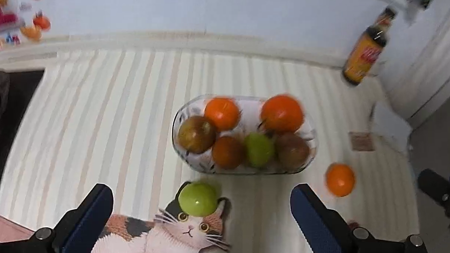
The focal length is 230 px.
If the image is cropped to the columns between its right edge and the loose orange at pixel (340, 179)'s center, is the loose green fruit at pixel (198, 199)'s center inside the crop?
no

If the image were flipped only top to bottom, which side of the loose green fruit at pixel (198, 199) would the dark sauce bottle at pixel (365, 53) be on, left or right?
right

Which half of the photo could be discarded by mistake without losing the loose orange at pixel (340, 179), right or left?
left

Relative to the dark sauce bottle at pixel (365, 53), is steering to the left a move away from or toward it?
away from

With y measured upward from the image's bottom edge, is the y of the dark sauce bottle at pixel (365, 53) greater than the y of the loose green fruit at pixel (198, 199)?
yes

